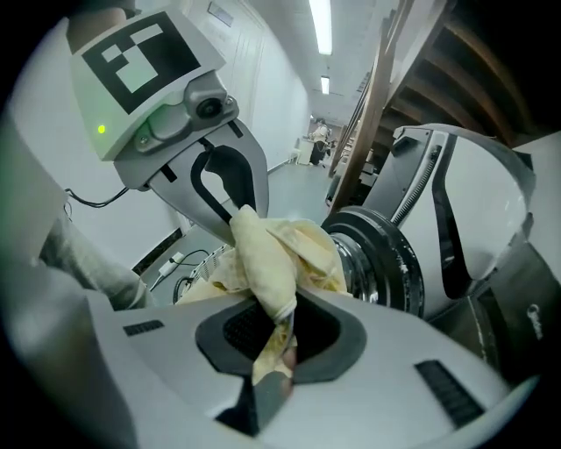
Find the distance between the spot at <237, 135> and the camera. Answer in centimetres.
It's roughly 9.6 cm from the lens.
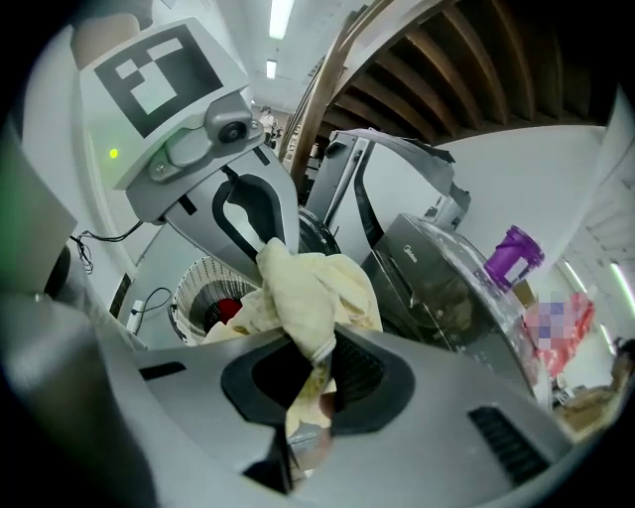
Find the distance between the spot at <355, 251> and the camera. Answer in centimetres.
It's roughly 69.1 cm from the lens.
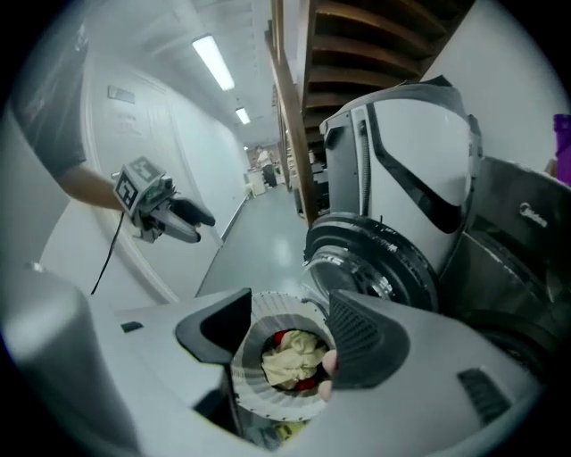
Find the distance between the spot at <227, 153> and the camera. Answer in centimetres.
It's roughly 282.1 cm from the lens.
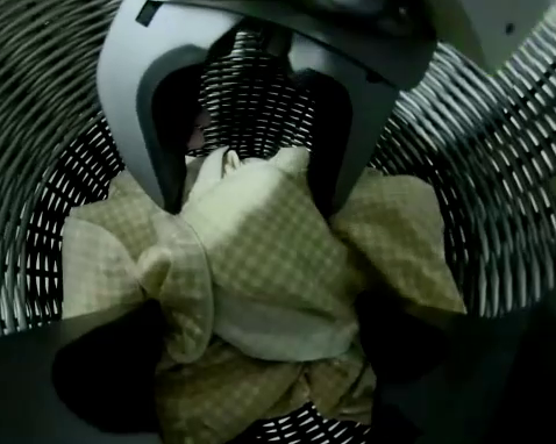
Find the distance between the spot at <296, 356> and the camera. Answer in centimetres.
It's roughly 7.9 cm from the lens.
